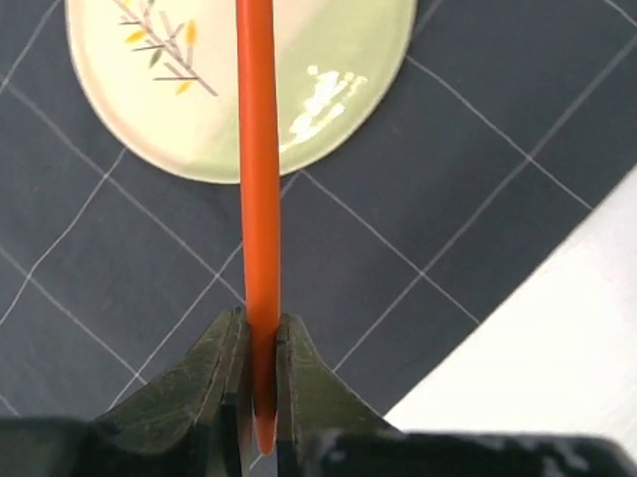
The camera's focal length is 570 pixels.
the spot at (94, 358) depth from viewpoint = 14.4 inches
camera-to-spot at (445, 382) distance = 13.4 inches
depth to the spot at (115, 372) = 14.4 inches
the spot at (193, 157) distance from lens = 13.6 inches
